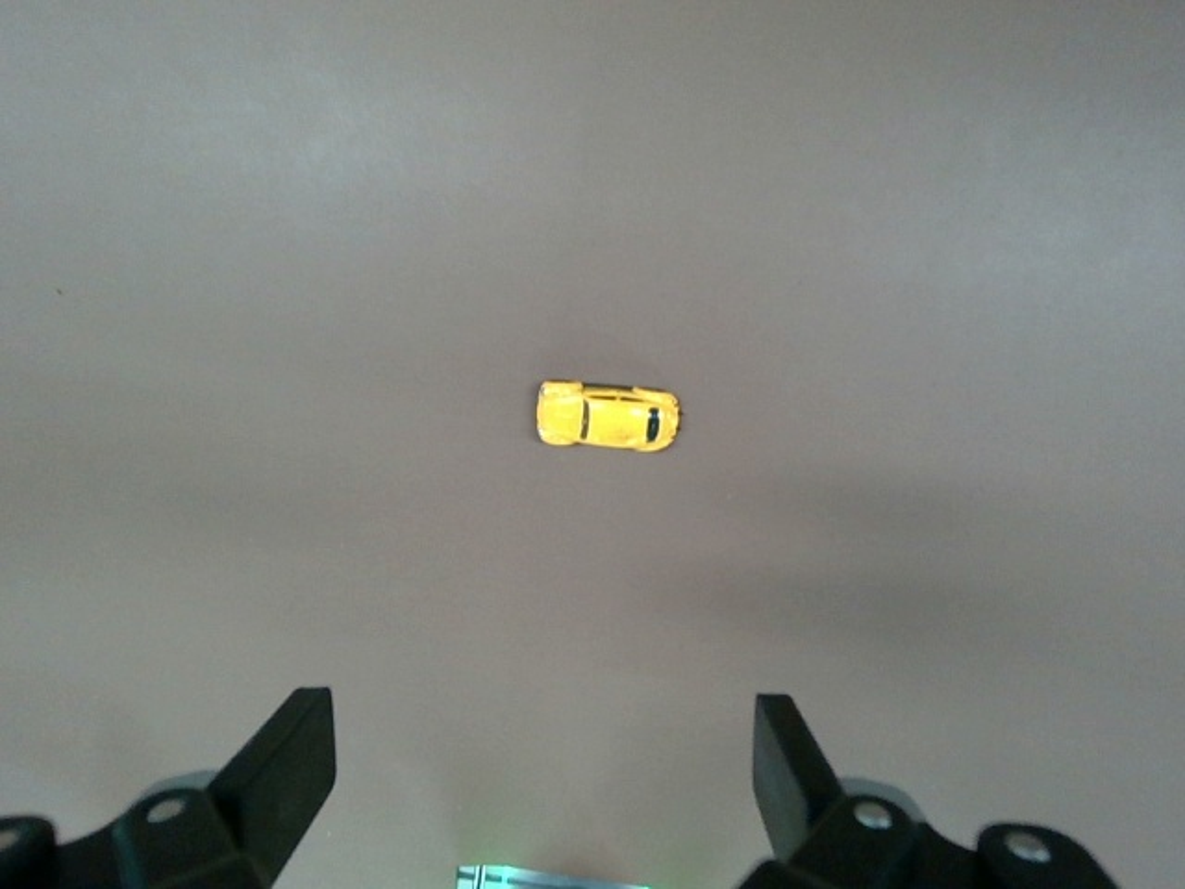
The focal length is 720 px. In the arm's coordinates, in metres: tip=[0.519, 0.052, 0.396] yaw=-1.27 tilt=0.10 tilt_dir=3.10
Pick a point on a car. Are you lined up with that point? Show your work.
Car: pixel (608, 413)
Spot straight below the gripper: (593, 425)
Offset right in the picture ~ 0.011 m
Offset up in the picture ~ 0.008 m
Picture right, in the arm's axes = (cos(yaw), sin(yaw)) = (cos(-1.27), sin(-1.27)) = (0.296, -0.955)
Picture up, in the arm's axes = (-sin(yaw), cos(yaw)) = (0.955, 0.296)
Move = offset right * picture right + offset up * picture up = 0.011 * (0.296, -0.955) + 0.008 * (0.955, 0.296) = (0.011, -0.008) m
Goal = tip + move = (0.519, 0.052) + (0.011, -0.008) = (0.530, 0.044) m
Distance to move = sqrt(0.011**2 + (-0.008)**2) = 0.014 m
Lined up (within 0.02 m)? 0.014 < 0.02, so yes
